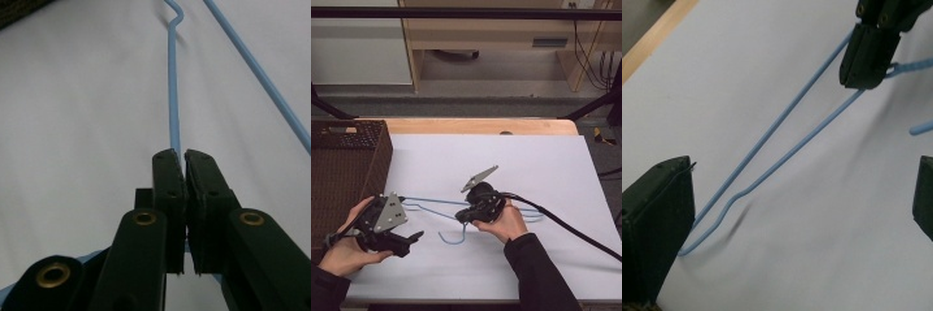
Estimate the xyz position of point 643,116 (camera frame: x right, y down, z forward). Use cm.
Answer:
(-16.5, -4.9, 34.2)

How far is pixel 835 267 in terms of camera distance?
0.651ft

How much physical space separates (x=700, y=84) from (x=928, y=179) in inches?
11.79

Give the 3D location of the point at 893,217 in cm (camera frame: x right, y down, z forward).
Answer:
(8.3, 4.4, 20.2)

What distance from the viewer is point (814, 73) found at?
290 millimetres

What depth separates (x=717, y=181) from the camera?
0.863ft

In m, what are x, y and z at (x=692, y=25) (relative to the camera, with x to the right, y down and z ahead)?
(-0.124, -0.190, 0.405)

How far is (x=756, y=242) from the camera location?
22.4 centimetres

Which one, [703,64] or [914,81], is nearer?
[914,81]

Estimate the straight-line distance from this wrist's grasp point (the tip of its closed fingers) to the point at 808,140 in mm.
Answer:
143

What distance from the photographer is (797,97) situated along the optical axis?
0.281 m

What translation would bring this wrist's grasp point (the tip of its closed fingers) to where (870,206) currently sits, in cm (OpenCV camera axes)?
(6.0, 3.2, 9.8)

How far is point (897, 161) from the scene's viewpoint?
0.221 metres

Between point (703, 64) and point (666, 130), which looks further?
point (703, 64)

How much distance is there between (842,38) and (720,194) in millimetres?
208

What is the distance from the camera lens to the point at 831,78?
28.0 cm

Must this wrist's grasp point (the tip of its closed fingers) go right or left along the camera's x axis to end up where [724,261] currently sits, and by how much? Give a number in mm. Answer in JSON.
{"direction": "left", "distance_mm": 51}

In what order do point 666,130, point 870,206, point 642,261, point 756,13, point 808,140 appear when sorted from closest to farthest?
point 642,261 < point 870,206 < point 808,140 < point 666,130 < point 756,13

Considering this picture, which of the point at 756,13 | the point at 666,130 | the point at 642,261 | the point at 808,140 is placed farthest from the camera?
the point at 756,13

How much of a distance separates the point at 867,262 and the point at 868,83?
12.1 cm

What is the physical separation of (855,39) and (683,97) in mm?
227

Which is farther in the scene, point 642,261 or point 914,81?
point 914,81

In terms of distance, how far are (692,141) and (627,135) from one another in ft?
0.319

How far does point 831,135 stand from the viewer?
9.82 inches

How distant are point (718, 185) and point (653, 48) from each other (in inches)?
11.76

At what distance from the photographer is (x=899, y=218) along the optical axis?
0.201 m

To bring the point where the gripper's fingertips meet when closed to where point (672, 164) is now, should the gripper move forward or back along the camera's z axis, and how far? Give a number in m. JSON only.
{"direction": "back", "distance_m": 0.024}
